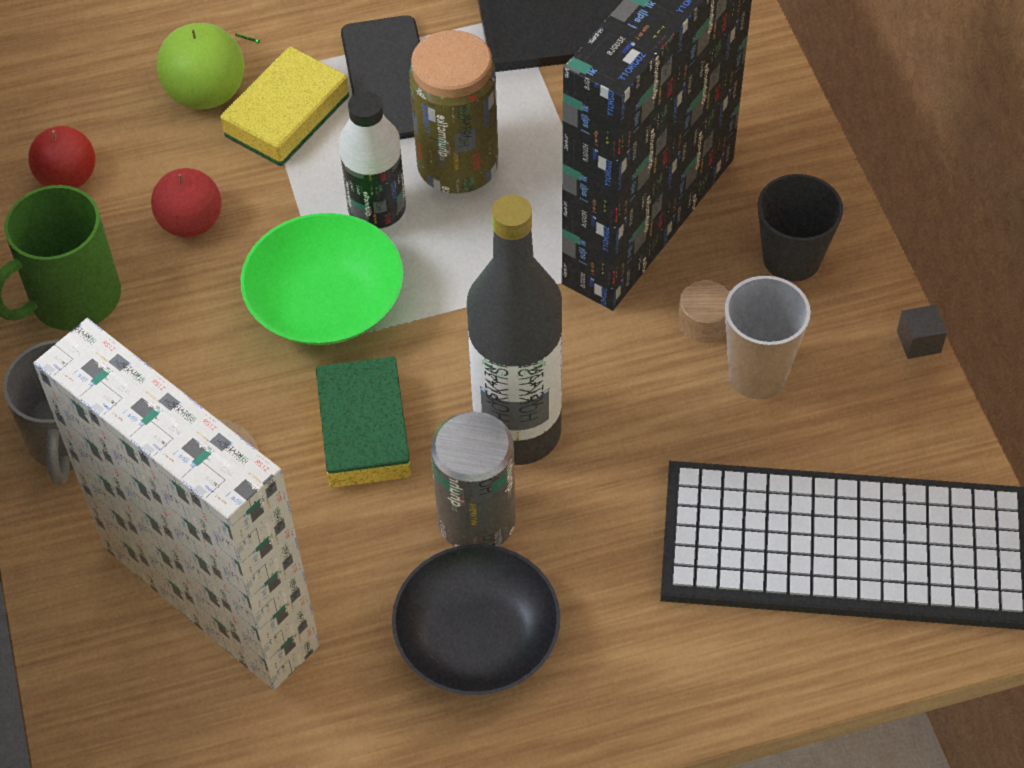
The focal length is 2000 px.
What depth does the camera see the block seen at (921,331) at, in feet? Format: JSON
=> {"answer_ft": 5.7}
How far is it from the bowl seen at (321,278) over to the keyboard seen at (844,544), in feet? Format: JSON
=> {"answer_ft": 1.8}
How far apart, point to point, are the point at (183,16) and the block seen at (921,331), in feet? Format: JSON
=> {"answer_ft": 2.7}
